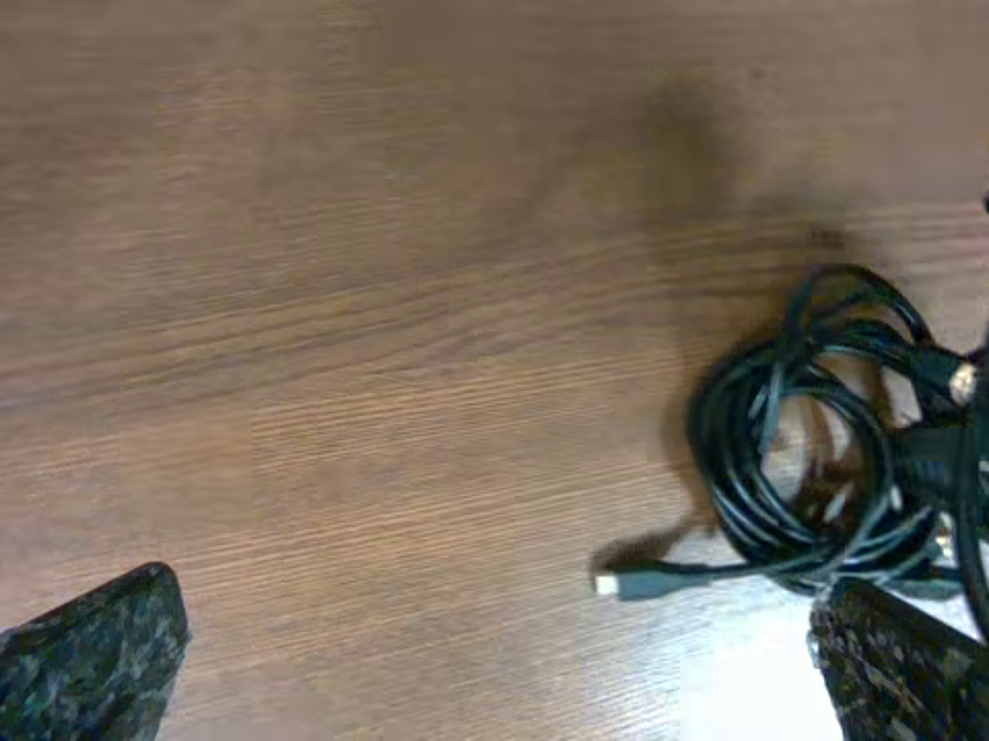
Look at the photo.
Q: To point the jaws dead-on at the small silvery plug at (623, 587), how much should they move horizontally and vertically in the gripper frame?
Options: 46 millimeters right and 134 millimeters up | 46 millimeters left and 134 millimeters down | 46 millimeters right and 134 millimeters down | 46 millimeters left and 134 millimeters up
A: 46 millimeters right and 134 millimeters down
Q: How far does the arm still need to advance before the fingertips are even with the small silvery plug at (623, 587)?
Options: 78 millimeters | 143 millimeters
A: 143 millimeters
